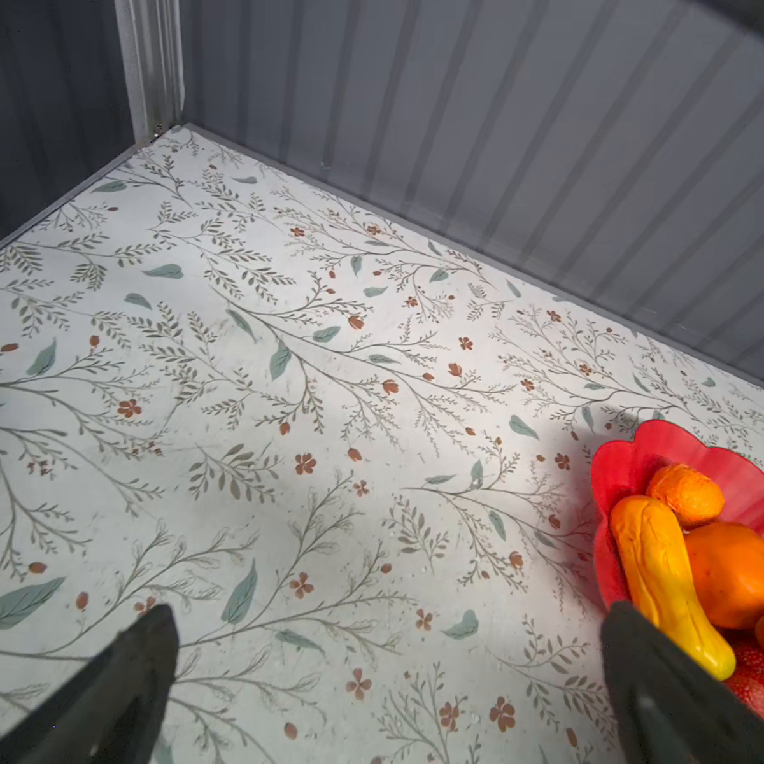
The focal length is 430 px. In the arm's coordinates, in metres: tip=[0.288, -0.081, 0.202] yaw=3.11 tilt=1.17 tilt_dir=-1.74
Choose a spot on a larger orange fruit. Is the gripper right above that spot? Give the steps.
Larger orange fruit: pixel (733, 571)
Where the gripper would land: (282, 706)
Gap right in the image ~ 0.301 m
Gap up in the image ~ 0.072 m
Image right, in the arm's axes = (cos(yaw), sin(yaw)) = (cos(3.11), sin(3.11)) = (-1.000, 0.032)
Image up, in the arm's axes = (-sin(yaw), cos(yaw)) = (-0.032, -1.000)
Move = gap right * image right + gap up * image up = 0.301 * (-1.000, 0.032) + 0.072 * (-0.032, -1.000) = (-0.303, -0.062) m
Target = tip + move = (0.288, -0.081) + (-0.303, -0.062) = (-0.015, -0.143) m
Length of the move = sqrt((-0.303)**2 + (-0.062)**2) = 0.309 m
Lined up (within 0.02 m)? 0.309 >= 0.02, so no
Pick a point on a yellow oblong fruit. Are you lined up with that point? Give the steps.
Yellow oblong fruit: pixel (663, 580)
Where the gripper would land: (282, 706)
Gap right in the image ~ 0.258 m
Gap up in the image ~ 0.069 m
Image right, in the arm's axes = (cos(yaw), sin(yaw)) = (cos(3.11), sin(3.11)) = (-1.000, 0.032)
Image up, in the arm's axes = (-sin(yaw), cos(yaw)) = (-0.032, -1.000)
Move = gap right * image right + gap up * image up = 0.258 * (-1.000, 0.032) + 0.069 * (-0.032, -1.000) = (-0.260, -0.061) m
Target = tip + move = (0.288, -0.081) + (-0.260, -0.061) = (0.028, -0.142) m
Length of the move = sqrt((-0.260)**2 + (-0.061)**2) = 0.267 m
Lined up (within 0.02 m)? 0.267 >= 0.02, so no
